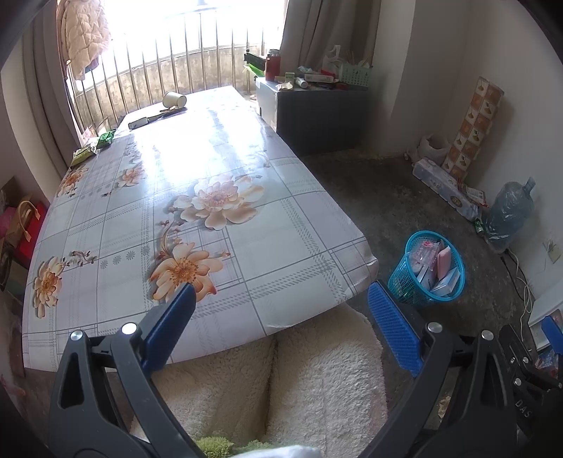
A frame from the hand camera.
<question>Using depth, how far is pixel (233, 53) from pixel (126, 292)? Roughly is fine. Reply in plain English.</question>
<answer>Approximately 2253 mm.</answer>
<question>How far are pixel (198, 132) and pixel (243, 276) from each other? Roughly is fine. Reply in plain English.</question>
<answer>Around 376 mm.</answer>
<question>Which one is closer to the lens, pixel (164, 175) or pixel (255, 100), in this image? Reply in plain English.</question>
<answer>That's pixel (164, 175).</answer>
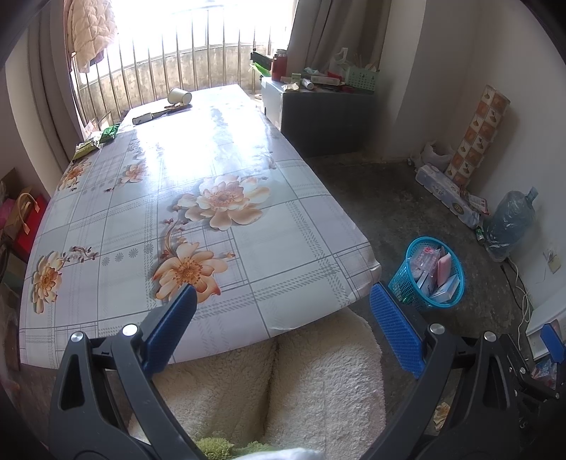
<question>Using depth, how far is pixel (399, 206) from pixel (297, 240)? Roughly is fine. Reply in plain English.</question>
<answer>Approximately 955 mm.</answer>
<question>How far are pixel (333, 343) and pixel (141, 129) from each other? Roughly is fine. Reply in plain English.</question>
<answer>Around 652 mm.</answer>
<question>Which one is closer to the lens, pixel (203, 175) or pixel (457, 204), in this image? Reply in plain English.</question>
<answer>That's pixel (203, 175).</answer>
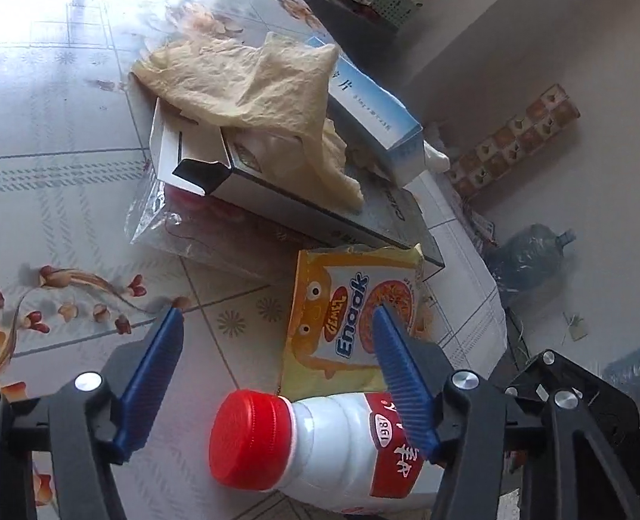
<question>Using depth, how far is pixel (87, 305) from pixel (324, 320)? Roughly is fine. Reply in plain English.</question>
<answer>Approximately 113 mm.</answer>
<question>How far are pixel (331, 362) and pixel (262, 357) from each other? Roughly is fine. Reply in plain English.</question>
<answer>Around 35 mm.</answer>
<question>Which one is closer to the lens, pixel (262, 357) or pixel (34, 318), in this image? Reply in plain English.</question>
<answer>That's pixel (34, 318).</answer>
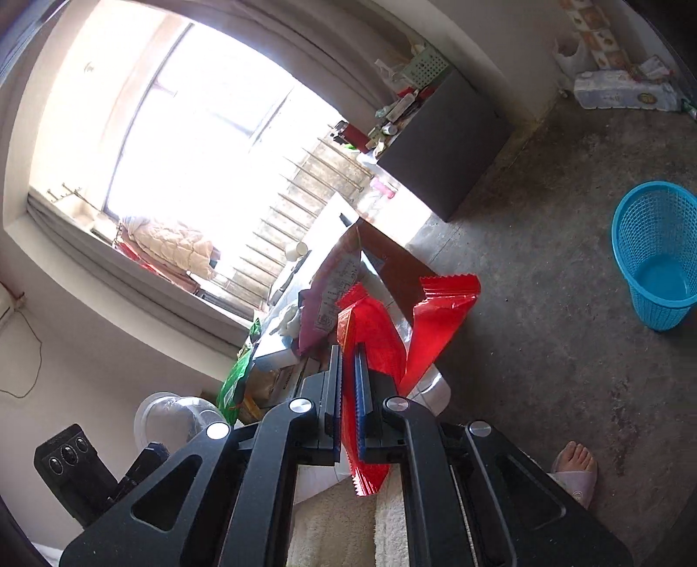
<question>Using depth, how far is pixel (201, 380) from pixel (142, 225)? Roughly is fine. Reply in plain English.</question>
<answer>Approximately 1385 mm.</answer>
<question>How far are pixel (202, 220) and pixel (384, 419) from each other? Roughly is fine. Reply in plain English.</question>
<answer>Around 2551 mm.</answer>
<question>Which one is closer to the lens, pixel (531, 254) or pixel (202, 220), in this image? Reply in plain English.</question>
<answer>That's pixel (531, 254).</answer>
